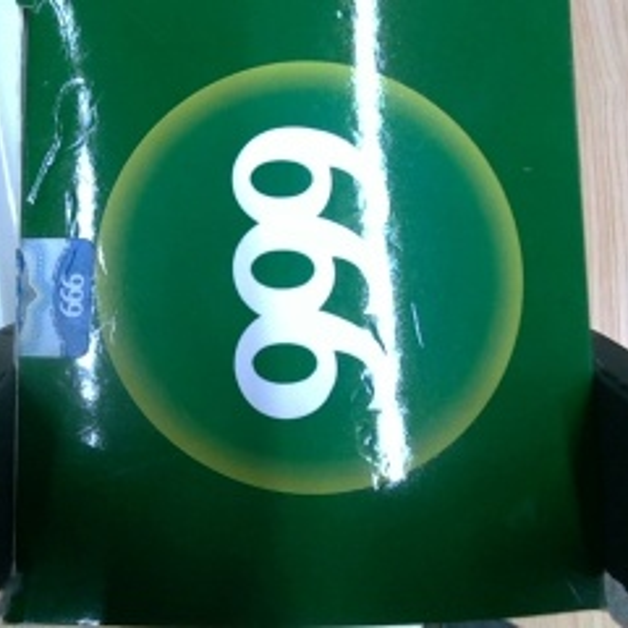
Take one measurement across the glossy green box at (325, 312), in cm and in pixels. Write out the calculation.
True span ≈ 7.6 cm
Opposite edges: (22, 312), (584, 312)
Span in pixels = 584 - 22 = 562 px
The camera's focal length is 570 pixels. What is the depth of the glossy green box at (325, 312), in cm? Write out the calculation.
Distance from the camera = focal length × true span / span in pixels = 570 × 7.6 / 562 = 7.7 cm
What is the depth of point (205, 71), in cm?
7.6
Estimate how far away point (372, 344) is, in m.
0.076
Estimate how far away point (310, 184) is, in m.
0.076
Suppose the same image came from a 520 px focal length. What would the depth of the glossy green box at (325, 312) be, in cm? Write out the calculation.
Distance from the camera = focal length × true span / span in pixels = 520 × 7.6 / 562 = 7.0 cm
